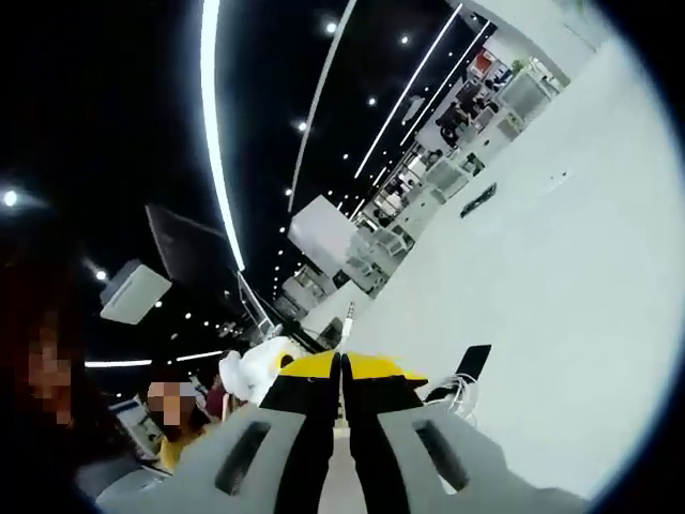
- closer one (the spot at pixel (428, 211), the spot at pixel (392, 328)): the spot at pixel (392, 328)
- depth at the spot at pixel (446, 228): 0.682 metres
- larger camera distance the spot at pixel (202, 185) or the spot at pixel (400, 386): the spot at pixel (202, 185)
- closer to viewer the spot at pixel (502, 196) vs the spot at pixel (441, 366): the spot at pixel (441, 366)
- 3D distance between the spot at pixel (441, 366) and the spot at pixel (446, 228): 0.550 metres
